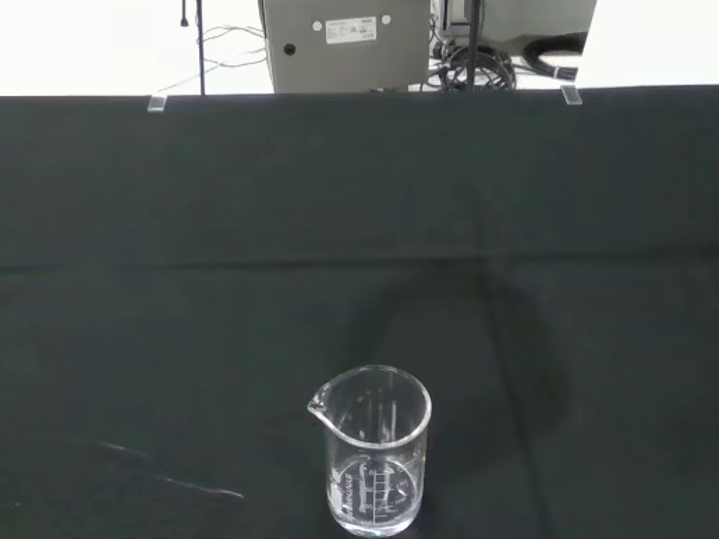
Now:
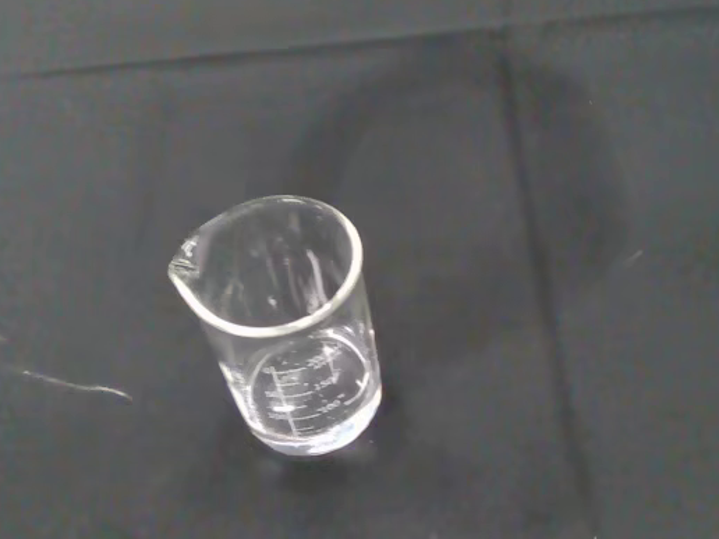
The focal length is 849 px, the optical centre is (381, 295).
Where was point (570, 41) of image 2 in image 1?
[525, 268]
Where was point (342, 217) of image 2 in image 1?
[418, 382]
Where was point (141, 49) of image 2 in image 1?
[219, 253]
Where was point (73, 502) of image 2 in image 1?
out of view
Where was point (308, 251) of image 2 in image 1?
[393, 401]
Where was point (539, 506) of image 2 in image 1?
out of view
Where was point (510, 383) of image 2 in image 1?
[505, 493]
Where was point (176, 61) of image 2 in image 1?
[247, 264]
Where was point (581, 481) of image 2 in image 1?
out of view
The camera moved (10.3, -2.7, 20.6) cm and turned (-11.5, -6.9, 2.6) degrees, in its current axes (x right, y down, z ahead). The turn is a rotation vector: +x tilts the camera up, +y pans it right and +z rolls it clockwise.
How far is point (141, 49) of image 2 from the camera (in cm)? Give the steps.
Match in image 1: (219, 253)
Lens distortion: small
Corrected for the turn = (219, 253) rotated by (11.5, 6.9, -2.6) degrees = (314, 85)
Disparity in x = 314 - 141 = 173 px
Pixels from centre = 314 - 381 = -67 px
Depth = (focal length × move right - pixels from centre × move ahead) / disparity = (849 × 10.3 - (-67) × 20.6) / 173 = (8744.7 - (-1380.2)) / 173 = 10124.9 / 173 = 58.5 cm
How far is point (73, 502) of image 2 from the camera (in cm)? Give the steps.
Match in image 1: out of view, so can't triangulate
Depth by eye ≈ 37.3 cm
